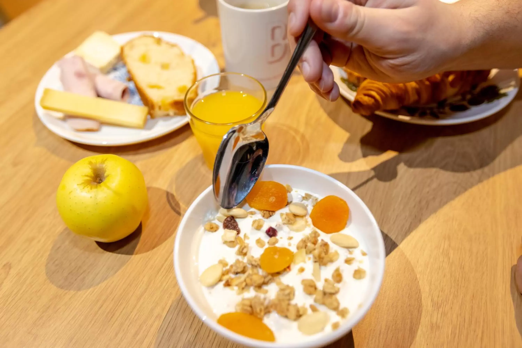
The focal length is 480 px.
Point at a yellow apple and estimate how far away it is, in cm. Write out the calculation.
Position in the image: (102, 197)
Edges: (56, 201), (146, 194)
Apparent size = √((146 − 56)² + (201 − 194)²) = 90 px
True size ≈ 6.9 cm
Distance = focal length × true size / apparent size = 480 × 6.9 / 90 = 36.8 cm
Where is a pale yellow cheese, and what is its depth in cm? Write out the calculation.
Position in the image: (95, 108)
Edges: (42, 97), (146, 118)
Apparent size = √((146 − 42)² + (118 − 97)²) = 106 px
True size ≈ 10.2 cm
Distance = focal length × true size / apparent size = 480 × 10.2 / 106 = 46.2 cm
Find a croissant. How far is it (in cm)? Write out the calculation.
Position in the image: (414, 91)
Edges: (352, 103), (488, 75)
Apparent size = √((488 − 352)² + (103 − 75)²) = 139 px
True size ≈ 13.2 cm
Distance = focal length × true size / apparent size = 480 × 13.2 / 139 = 45.6 cm
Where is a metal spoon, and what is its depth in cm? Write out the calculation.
Position in the image: (250, 143)
Edges: (218, 203), (311, 23)
Apparent size = √((311 − 218)² + (203 − 23)²) = 203 px
True size ≈ 15.9 cm
Distance = focal length × true size / apparent size = 480 × 15.9 / 203 = 37.6 cm
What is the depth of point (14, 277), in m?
0.374
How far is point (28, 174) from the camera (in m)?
0.438
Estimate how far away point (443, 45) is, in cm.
39.3
